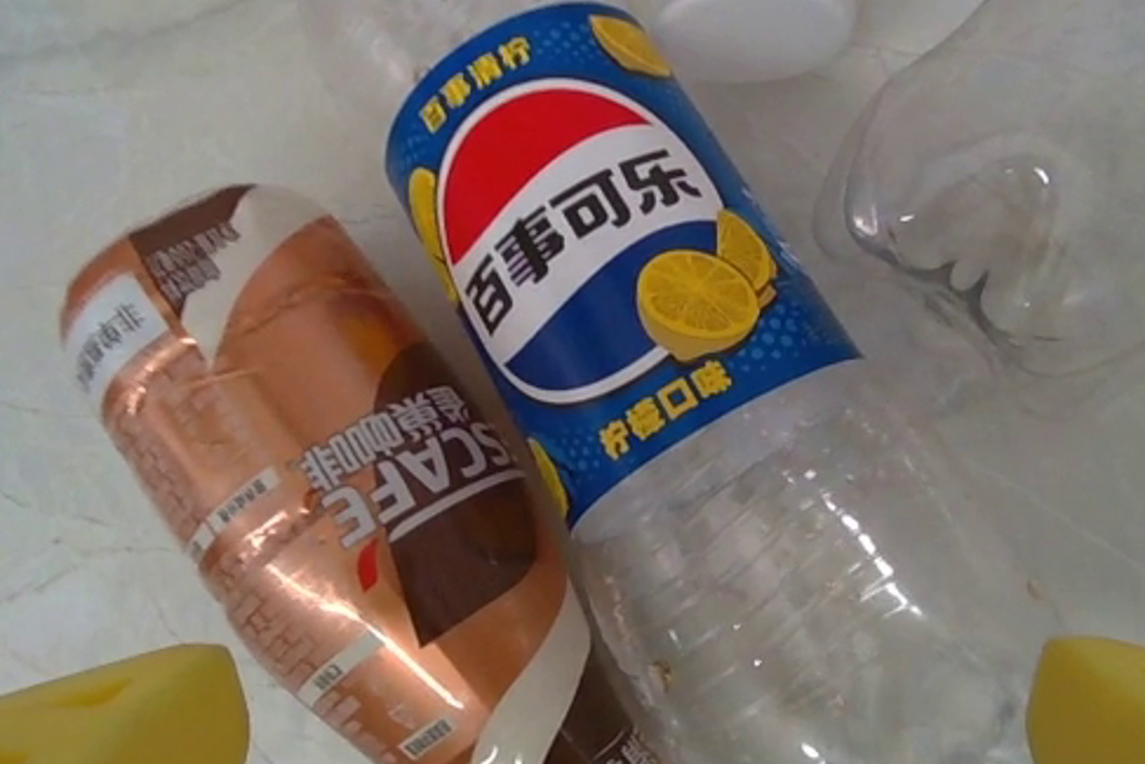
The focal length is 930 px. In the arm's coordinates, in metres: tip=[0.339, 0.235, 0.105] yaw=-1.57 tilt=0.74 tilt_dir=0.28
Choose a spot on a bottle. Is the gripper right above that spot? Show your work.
Bottle: at (344, 501)
Where the gripper would land: (701, 658)
Offset right in the picture ≈ -0.058 m
Offset up in the picture ≈ 0.023 m
Picture right, in the arm's axes = (cos(yaw), sin(yaw)) = (cos(-1.57), sin(-1.57)) = (0.001, -1.000)
Picture up, in the arm's axes = (-sin(yaw), cos(yaw)) = (1.000, 0.001)
Move = offset right × picture right + offset up × picture up = -0.058 × (0.001, -1.000) + 0.023 × (1.000, 0.001) = (0.023, 0.058) m
Target = tip + move = (0.339, 0.235) + (0.023, 0.058) = (0.362, 0.293) m
Length of the move = √(0.023² + 0.058²) = 0.062 m
Lined up (within 0.02 m)? 0.062 ≥ 0.02, so no
